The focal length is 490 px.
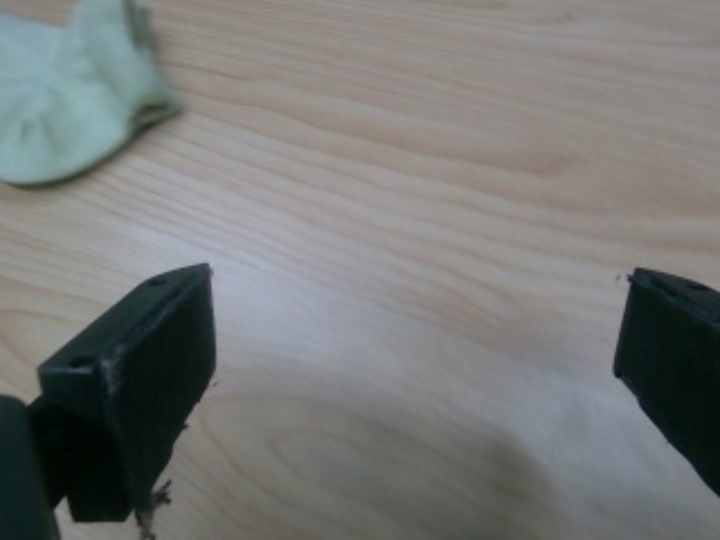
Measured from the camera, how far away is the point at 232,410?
12.9 centimetres

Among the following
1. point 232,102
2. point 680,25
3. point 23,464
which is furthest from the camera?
point 680,25

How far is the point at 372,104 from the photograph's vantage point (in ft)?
0.649

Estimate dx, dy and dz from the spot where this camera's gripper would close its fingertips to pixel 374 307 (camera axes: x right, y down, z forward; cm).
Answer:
(-0.6, 0.5, 3.3)

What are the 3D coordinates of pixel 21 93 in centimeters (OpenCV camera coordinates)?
(-13.1, -6.9, 19.0)

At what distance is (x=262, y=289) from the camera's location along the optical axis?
0.492ft

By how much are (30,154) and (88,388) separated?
0.494ft

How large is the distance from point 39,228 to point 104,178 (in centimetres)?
2.8

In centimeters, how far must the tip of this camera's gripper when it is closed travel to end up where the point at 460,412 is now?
3.8

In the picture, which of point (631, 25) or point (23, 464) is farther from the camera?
point (631, 25)

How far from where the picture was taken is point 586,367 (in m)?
0.134

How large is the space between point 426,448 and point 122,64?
0.178 m

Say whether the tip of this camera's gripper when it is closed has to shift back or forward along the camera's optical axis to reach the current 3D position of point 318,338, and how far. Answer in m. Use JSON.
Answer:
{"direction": "forward", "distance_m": 0.028}

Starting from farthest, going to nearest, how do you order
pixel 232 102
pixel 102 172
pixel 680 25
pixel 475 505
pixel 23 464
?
pixel 680 25
pixel 232 102
pixel 102 172
pixel 475 505
pixel 23 464

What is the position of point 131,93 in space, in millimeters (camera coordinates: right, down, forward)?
(-86, -66, 184)

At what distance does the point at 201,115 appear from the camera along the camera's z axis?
0.196 m

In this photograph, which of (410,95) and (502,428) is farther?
(410,95)

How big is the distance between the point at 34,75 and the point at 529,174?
198 millimetres

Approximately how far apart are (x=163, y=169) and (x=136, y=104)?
0.027 meters

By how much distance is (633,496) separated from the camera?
115mm

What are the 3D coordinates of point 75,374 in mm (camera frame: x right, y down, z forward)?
(-36, 13, 61)

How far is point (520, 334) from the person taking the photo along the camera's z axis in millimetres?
140

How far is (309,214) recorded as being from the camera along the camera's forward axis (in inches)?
6.53

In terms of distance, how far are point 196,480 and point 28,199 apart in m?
0.122

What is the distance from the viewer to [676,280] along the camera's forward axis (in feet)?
0.281

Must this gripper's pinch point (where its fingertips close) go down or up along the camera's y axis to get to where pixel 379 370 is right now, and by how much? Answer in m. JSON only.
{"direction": "down", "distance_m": 0.021}
